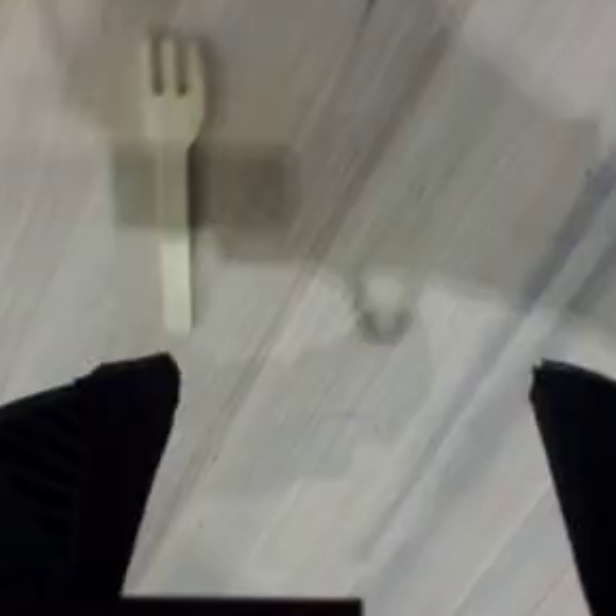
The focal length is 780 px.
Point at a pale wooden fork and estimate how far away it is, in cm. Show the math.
Pixel: (172, 56)
Endpoints: (172, 39), (172, 332)
Apparent span = 332 - 39 = 293 px
True span: about 11.4 cm
Depth = focal length * true span / apparent span = 780 * 11.4 / 293 = 30.3 cm
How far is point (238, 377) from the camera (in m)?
0.335
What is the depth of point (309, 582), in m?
0.378
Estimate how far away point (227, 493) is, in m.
0.356
